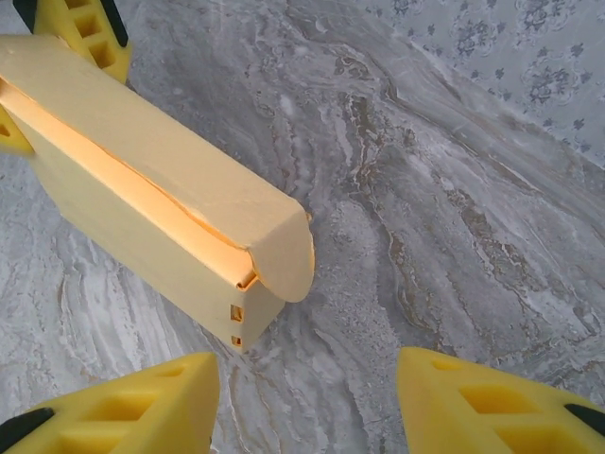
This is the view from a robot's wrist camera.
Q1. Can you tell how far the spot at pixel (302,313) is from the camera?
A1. 272mm

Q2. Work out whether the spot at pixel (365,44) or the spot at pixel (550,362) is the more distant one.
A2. the spot at pixel (365,44)

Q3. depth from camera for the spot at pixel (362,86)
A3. 442mm

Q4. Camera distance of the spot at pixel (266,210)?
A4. 128mm

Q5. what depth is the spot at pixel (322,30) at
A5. 499mm

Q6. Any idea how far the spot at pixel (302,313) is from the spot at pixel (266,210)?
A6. 160mm

